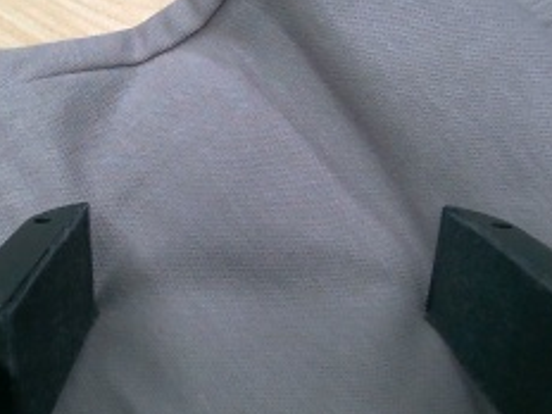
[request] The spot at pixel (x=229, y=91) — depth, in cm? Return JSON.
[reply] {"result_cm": 14.4}
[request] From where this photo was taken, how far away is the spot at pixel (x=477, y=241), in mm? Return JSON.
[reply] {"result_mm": 89}
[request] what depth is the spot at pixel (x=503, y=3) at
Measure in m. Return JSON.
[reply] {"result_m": 0.146}
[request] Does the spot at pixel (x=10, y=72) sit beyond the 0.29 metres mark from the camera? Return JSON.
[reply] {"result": false}
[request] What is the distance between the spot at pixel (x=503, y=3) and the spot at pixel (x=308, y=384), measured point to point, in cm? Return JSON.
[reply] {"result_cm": 11.2}
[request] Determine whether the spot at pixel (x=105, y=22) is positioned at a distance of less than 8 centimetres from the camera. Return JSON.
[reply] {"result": false}
